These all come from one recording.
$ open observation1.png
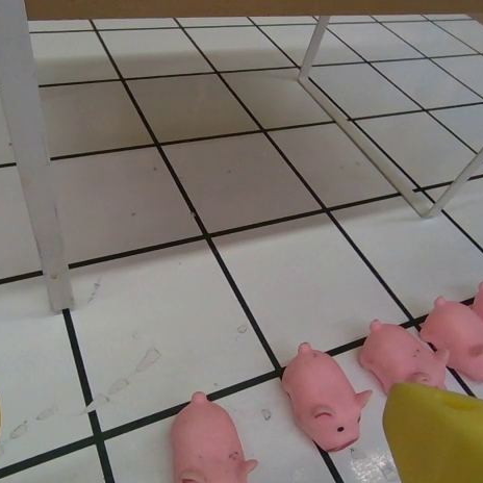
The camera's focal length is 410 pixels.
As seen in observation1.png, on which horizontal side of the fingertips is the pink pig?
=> Right.
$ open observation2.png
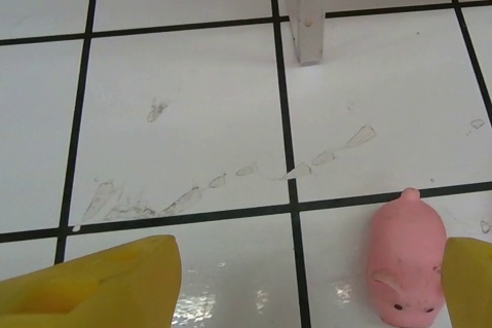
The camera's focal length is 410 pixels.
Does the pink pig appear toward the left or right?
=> Right.
